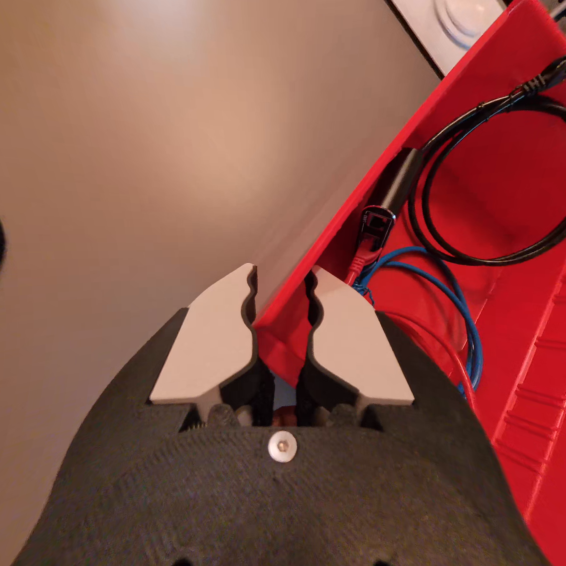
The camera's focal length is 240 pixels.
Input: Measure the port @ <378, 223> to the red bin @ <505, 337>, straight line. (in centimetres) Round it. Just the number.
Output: 19
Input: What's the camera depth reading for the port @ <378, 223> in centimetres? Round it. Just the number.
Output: 15
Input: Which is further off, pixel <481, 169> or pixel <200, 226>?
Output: pixel <481, 169>
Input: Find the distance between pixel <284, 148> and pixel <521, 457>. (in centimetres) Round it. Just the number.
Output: 30
